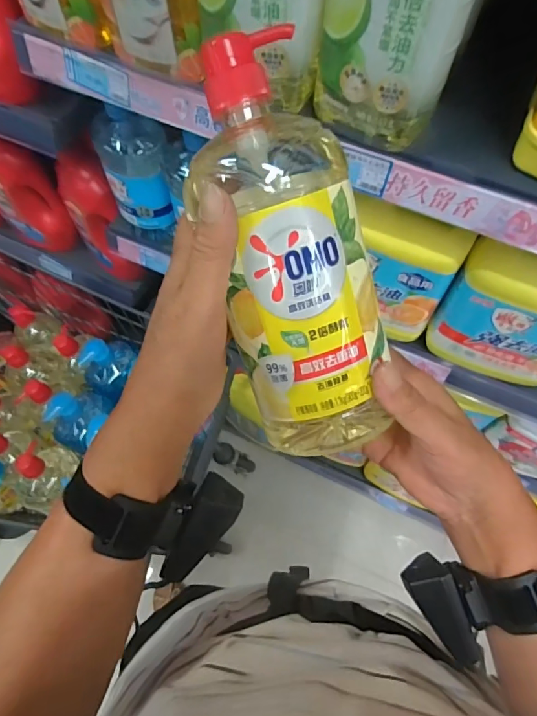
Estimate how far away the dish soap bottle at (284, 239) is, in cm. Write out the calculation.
Endpoints: (230, 32), (328, 454)
Real size ≈ 26.5 cm
Size in pixels = √((328 - 230)² + (454 - 32)²) = 433 px
Focal length ≈ 450 px
Depth = focal length · real size / size in pixels = 450 · 26.5 / 433 = 27.5 cm
